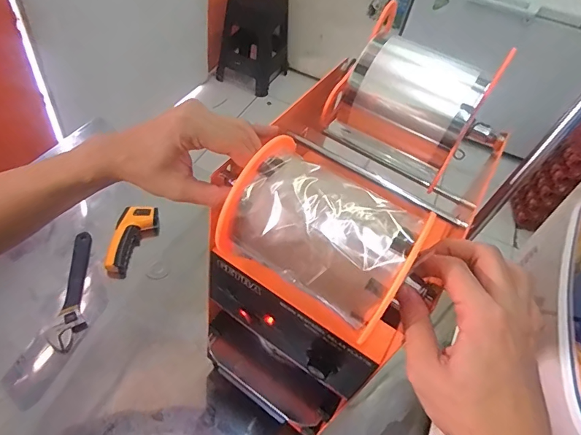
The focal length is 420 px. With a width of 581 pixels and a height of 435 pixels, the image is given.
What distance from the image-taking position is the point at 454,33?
80.57 inches

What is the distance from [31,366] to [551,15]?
2.339 m

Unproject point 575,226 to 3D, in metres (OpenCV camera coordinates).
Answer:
(0.314, 0.008, 0.488)

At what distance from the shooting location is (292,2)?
2.357 m

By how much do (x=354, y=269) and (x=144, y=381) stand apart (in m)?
0.566

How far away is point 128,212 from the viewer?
843mm

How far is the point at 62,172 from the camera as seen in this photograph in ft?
1.132

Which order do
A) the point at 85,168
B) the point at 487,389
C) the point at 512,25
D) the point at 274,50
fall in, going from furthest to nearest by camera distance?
the point at 274,50
the point at 512,25
the point at 85,168
the point at 487,389

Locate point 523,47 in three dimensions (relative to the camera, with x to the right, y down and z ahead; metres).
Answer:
(1.066, -0.785, 1.938)

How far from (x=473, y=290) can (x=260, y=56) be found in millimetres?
2524

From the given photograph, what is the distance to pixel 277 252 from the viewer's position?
0.320 metres

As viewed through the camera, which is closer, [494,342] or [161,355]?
[494,342]

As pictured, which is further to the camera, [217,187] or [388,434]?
[388,434]

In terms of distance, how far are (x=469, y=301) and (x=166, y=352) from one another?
609 mm

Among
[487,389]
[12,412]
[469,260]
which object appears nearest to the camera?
[487,389]

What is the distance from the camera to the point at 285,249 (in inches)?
12.40

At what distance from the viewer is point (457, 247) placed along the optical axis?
12.28 inches

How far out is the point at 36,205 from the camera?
1.157 ft

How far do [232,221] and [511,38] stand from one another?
215.4 cm

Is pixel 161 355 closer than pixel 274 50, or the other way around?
pixel 161 355

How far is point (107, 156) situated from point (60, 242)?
1.847ft

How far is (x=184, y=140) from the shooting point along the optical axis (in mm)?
322

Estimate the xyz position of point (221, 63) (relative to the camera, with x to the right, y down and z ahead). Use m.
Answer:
(-0.440, -0.980, 2.541)
